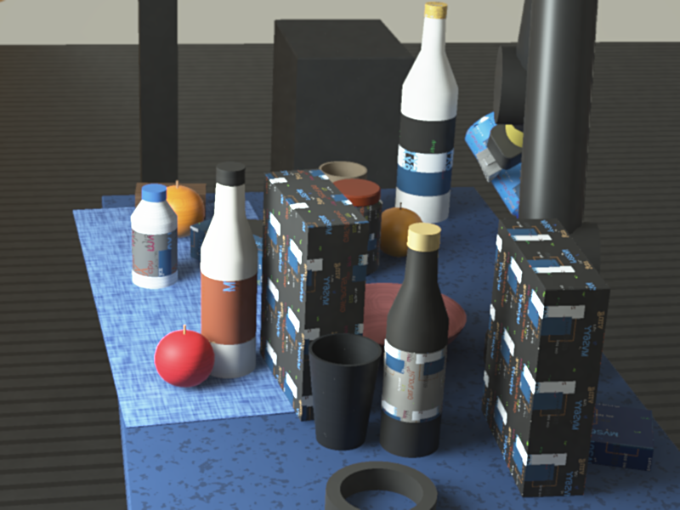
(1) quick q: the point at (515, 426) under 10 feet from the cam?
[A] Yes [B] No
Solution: A
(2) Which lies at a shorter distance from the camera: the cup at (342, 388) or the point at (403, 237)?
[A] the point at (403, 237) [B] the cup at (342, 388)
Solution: B
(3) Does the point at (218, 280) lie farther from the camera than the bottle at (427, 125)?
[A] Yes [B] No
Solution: B
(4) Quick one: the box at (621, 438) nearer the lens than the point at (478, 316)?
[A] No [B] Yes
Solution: B
